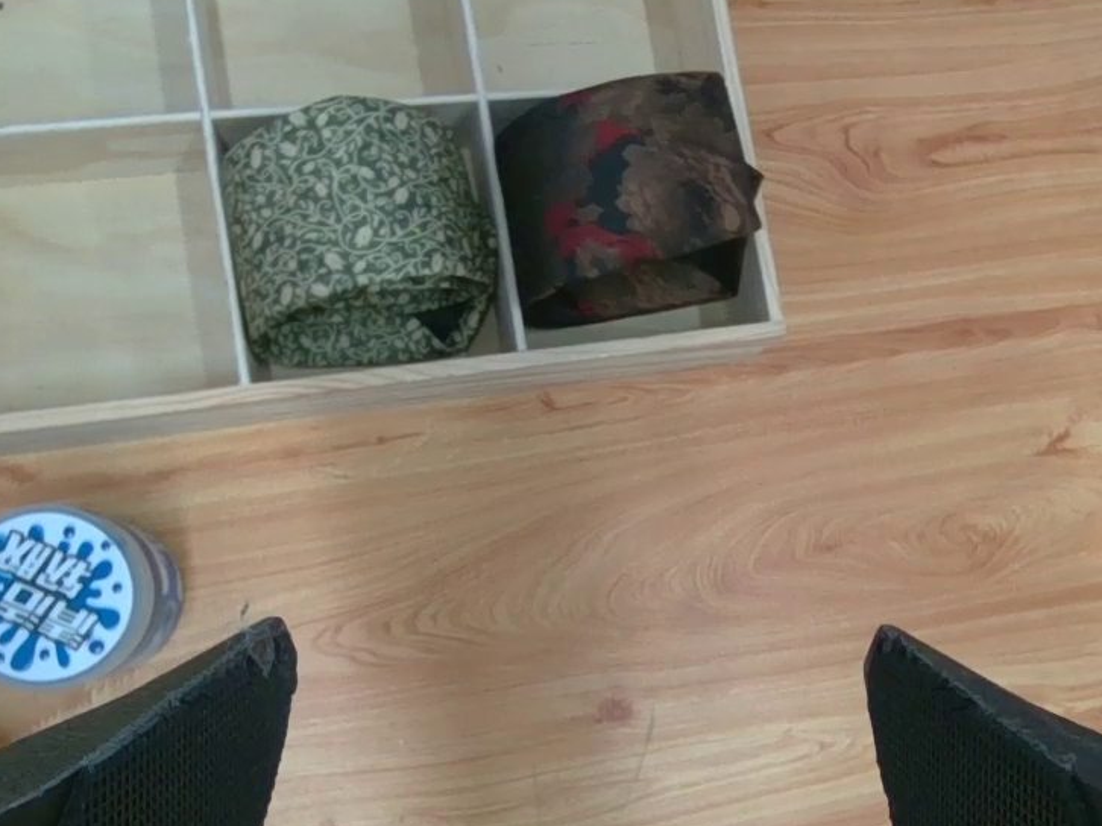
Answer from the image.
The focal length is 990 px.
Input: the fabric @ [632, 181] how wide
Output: approx. 106 millimetres
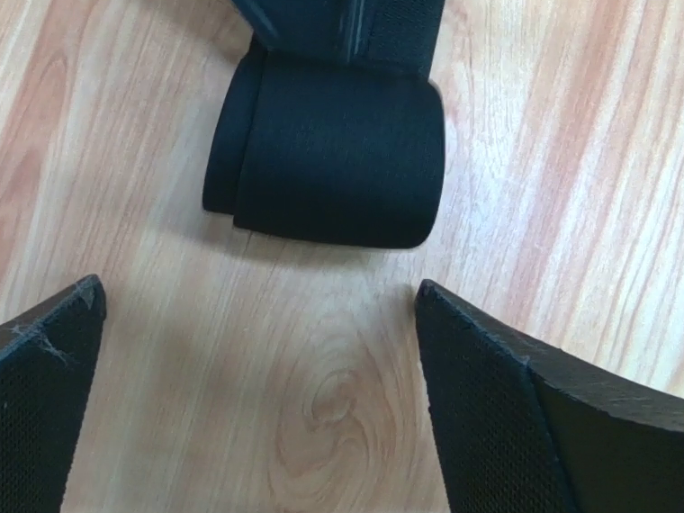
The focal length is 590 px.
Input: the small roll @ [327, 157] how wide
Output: approx. 52 millimetres
